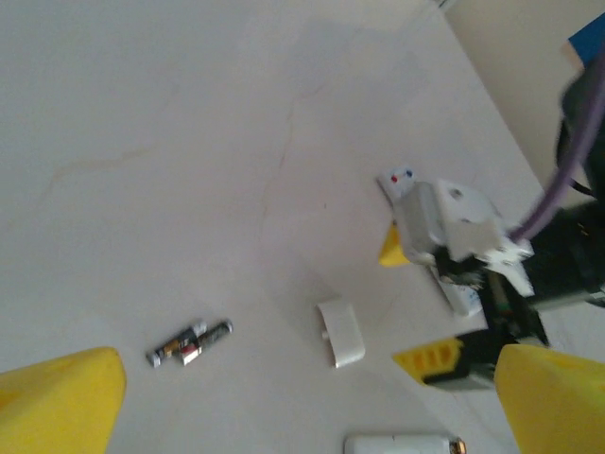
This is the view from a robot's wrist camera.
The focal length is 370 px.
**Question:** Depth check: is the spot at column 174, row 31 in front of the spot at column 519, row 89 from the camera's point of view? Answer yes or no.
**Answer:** yes

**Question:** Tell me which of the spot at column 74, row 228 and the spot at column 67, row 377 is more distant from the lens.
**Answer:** the spot at column 74, row 228

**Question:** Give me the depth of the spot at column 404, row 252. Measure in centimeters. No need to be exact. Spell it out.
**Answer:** twenty centimetres

